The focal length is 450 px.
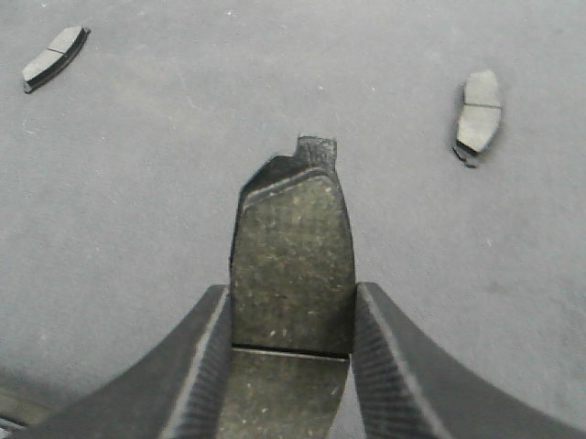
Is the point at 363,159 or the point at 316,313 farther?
the point at 363,159

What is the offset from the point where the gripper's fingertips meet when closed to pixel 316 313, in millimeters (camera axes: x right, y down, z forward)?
(7, -1, 0)

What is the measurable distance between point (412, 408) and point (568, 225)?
1.153 feet

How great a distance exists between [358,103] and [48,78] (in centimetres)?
37.1

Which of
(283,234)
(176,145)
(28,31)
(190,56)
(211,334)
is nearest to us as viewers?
(211,334)

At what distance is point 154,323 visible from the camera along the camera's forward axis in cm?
37.2

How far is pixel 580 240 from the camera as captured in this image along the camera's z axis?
0.357 metres

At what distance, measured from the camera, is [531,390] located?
1.014 feet

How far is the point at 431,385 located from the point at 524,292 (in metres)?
0.311

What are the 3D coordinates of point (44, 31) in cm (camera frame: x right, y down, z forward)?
(-32.5, -23.0, 60.2)

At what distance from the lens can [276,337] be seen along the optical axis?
0.397 feet

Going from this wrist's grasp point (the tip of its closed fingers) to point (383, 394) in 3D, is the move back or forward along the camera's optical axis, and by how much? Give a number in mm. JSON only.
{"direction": "back", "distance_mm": 26}

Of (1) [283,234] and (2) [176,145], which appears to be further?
(2) [176,145]

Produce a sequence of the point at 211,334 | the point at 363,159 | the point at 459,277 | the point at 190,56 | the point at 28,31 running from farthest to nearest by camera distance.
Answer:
the point at 28,31 > the point at 190,56 > the point at 363,159 > the point at 459,277 > the point at 211,334

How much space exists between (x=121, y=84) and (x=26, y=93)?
0.392ft

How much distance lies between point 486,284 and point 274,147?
0.227 metres

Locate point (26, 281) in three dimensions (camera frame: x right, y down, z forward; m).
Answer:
(-0.238, 0.068, 0.411)

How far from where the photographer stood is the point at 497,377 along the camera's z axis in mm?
316

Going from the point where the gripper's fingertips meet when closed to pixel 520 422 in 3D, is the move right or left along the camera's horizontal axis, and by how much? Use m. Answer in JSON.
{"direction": "right", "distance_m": 0.032}

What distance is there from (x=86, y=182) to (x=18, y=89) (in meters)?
0.191

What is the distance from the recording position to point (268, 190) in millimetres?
117

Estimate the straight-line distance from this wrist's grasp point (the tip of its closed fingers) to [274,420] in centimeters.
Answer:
2.9

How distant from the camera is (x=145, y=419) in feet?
0.201

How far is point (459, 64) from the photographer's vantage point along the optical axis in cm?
47.1

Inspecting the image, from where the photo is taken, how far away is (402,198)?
15.66 inches

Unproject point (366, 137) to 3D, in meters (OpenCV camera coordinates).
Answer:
(0.073, -0.066, 0.438)
